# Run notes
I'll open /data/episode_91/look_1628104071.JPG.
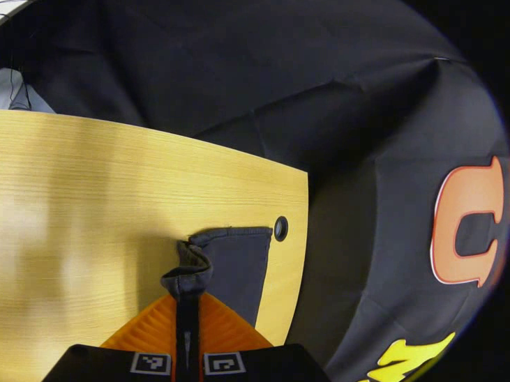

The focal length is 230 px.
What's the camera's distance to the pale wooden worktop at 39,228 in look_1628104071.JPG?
approx. 121 mm

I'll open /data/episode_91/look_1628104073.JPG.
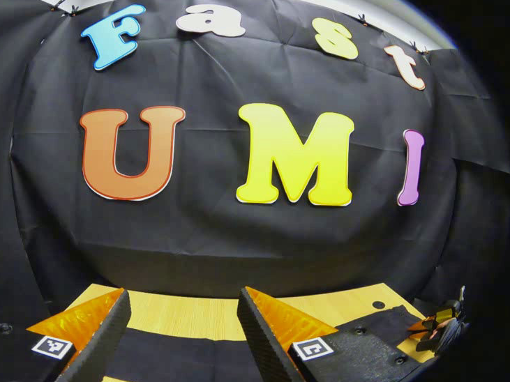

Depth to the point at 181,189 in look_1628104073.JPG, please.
approx. 479 mm

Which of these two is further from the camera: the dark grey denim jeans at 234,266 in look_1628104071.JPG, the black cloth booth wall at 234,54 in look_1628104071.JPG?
the black cloth booth wall

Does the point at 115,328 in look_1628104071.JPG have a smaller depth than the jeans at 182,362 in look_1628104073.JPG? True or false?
true

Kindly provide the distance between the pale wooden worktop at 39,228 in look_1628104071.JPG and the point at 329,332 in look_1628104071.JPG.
approx. 576 mm

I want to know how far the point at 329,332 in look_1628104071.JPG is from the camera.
approx. 403 mm

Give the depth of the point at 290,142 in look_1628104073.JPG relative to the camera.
approx. 505 mm

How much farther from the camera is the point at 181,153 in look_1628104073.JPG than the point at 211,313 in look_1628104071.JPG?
380 mm

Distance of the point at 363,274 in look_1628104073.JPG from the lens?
approx. 654 mm

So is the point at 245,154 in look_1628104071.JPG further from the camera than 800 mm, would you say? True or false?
false

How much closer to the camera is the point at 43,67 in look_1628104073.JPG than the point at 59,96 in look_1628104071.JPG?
192 mm

